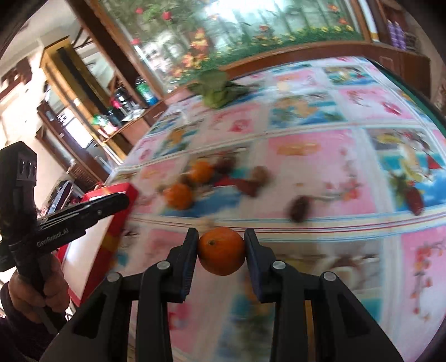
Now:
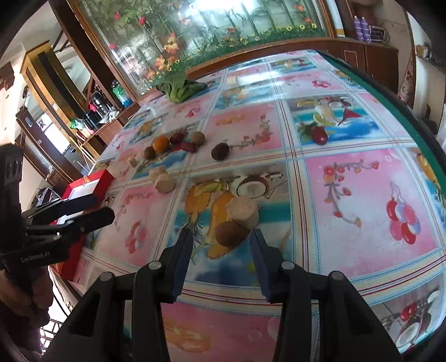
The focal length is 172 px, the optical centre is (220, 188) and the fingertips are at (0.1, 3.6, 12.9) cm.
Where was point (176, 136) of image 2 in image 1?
[221, 163]
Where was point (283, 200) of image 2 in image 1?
[377, 297]
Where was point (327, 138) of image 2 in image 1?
[422, 202]
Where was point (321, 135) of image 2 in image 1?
[416, 197]
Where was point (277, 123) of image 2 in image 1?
[364, 167]
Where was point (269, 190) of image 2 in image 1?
[363, 282]
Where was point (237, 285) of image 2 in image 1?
out of view
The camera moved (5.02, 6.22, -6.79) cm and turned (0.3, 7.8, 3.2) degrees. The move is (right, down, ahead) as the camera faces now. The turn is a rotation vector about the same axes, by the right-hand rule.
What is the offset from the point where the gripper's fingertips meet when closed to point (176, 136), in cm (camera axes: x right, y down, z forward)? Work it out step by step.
Same point in image 1: (221, 163)
Lens distortion: too large to triangulate
Estimated depth ≈ 28.5 cm
Right of the camera ≈ -7.9 cm
Down from the camera ≈ -9.2 cm
Offset = (right, down, depth) − fingertips = (-7.9, -9.2, 28.5) − (0.1, 3.6, 12.9) = (-8.0, -12.8, 15.6) cm
If I closed now, would that point be between the fingertips? no
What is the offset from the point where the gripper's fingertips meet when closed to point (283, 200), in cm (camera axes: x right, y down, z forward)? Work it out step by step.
Same point in image 1: (377, 297)
Lens distortion: too large to triangulate
Estimated depth ≈ 14.7 cm
Right of the camera ≈ 5.6 cm
Down from the camera ≈ 1.1 cm
Offset = (right, down, depth) − fingertips = (5.6, 1.1, 14.7) − (0.1, 3.6, 12.9) = (5.5, -2.5, 1.8) cm
If I closed now, would that point be between the fingertips? no
